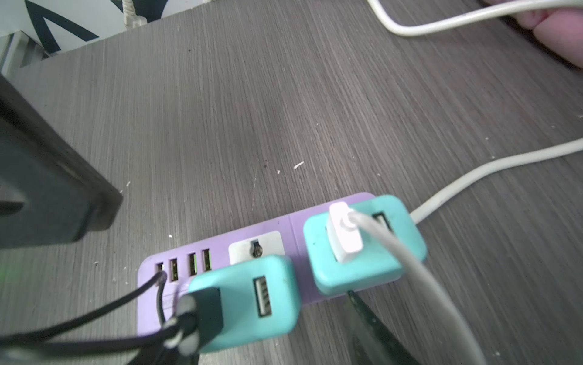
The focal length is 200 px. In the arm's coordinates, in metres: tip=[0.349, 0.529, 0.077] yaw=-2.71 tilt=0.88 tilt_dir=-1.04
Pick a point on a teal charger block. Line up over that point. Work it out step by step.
Teal charger block: pixel (243, 318)
Where the gripper would land: (283, 300)
Offset right in the image ~ -0.012 m
Offset up in the image ~ -0.004 m
Image right, in the arm's axes = (cos(yaw), sin(yaw)) = (cos(-2.71), sin(-2.71)) = (-0.908, -0.418)
Image up, in the arm's axes = (-sin(yaw), cos(yaw)) = (0.418, -0.908)
Move = offset right * image right + offset up * image up = -0.012 * (-0.908, -0.418) + (-0.004) * (0.418, -0.908) = (0.009, 0.009) m
New position = tip + move = (0.349, 0.529) + (0.009, 0.009) = (0.358, 0.538) m
Distance to move = sqrt(0.009**2 + 0.009**2) = 0.013 m
Lined up already (within 0.02 m)? 0.013 < 0.02, so yes
